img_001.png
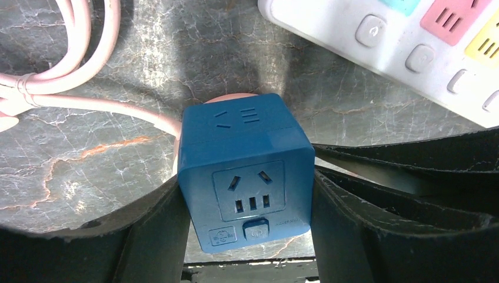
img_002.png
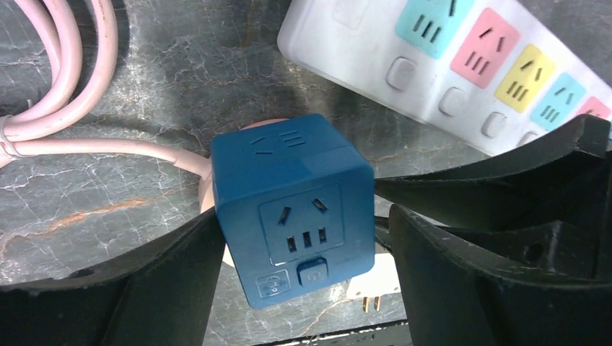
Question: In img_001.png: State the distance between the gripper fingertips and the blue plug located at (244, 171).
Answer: about 1.6 inches

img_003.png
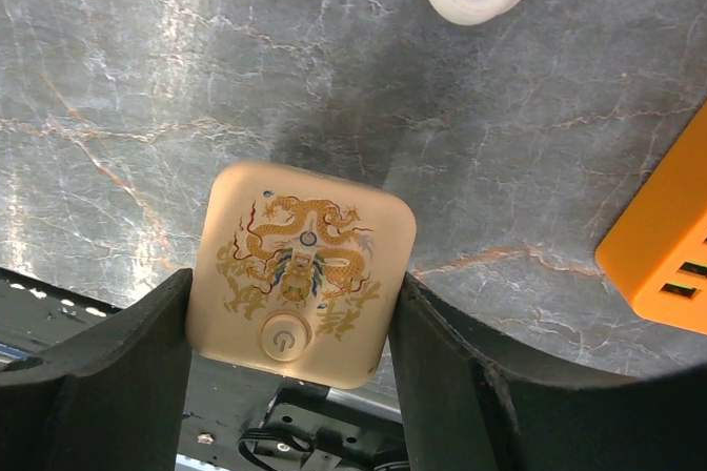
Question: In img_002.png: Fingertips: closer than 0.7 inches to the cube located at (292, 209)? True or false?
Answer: false

